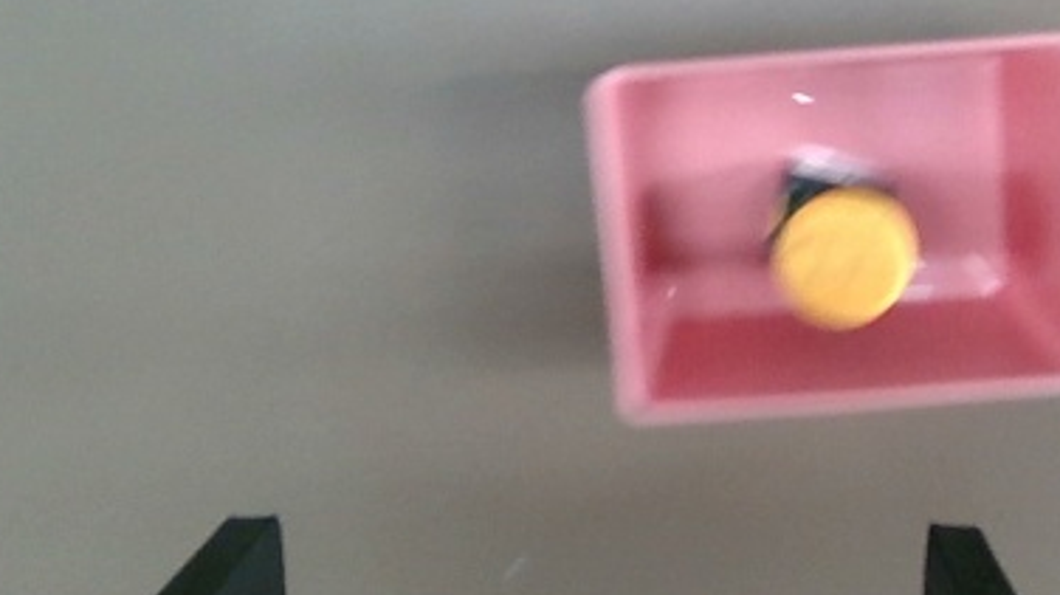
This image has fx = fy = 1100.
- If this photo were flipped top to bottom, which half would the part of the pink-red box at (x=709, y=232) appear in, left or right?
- right
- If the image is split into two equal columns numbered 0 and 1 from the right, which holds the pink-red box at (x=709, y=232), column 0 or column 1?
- column 0
